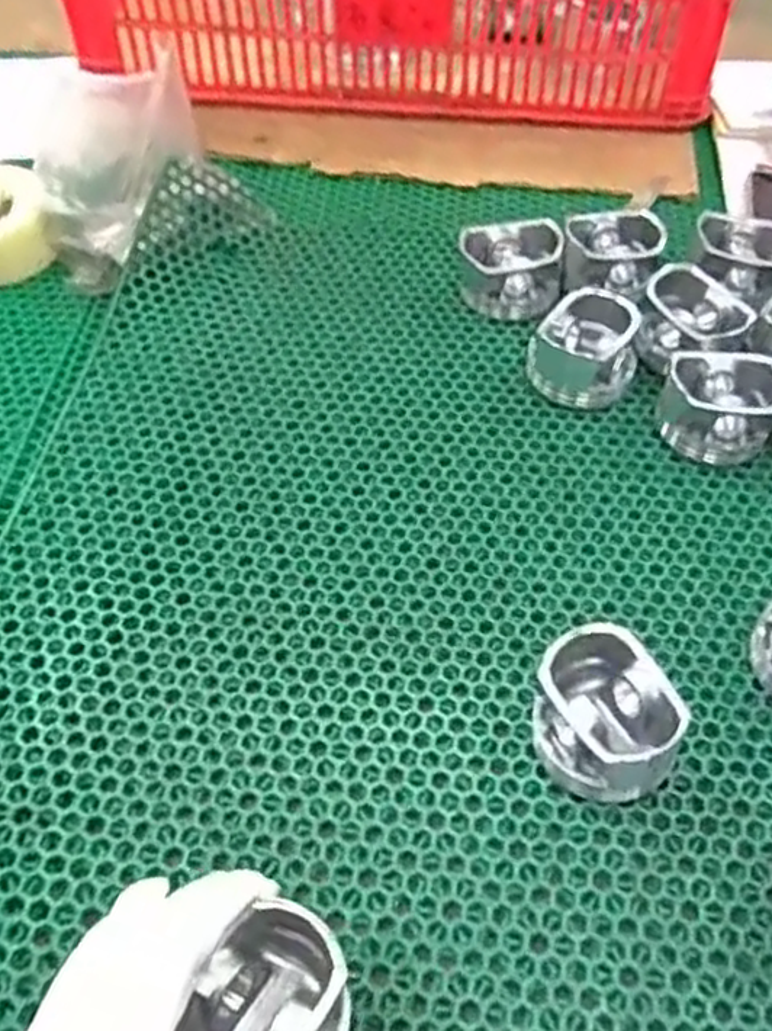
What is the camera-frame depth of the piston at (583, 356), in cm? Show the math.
Edges: (586, 287), (586, 410)
Actual size parallel to the image plane: about 8.7 cm
Size in pixels = 410 - 287 = 123 px
Focal length: about 920 px
Depth = focal length * actual size / size in pixels = 920 * 8.7 / 123 = 65.1 cm
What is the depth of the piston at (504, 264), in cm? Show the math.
Edges: (458, 270), (562, 270)
Actual size parallel to the image plane: about 7.9 cm
Size in pixels = 562 - 458 = 104 px
Depth = focal length * actual size / size in pixels = 920 * 7.9 / 104 = 69.9 cm
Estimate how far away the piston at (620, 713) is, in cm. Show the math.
Edges: (610, 622), (610, 803)
Actual size parallel to the image plane: about 9.2 cm
Size in pixels = 803 - 622 = 181 px
Depth = focal length * actual size / size in pixels = 920 * 9.2 / 181 = 46.8 cm
